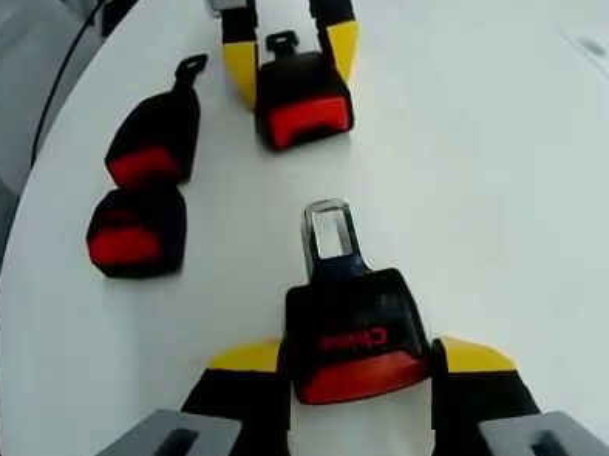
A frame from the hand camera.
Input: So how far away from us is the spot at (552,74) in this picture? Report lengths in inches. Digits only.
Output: 8.3
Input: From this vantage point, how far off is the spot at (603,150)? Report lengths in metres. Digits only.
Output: 0.163
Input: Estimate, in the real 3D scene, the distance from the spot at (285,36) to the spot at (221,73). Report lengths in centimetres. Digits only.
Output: 6.8
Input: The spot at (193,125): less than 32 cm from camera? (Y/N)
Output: Y
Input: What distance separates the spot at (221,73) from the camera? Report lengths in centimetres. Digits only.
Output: 26.3
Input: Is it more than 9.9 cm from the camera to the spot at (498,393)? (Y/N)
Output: N
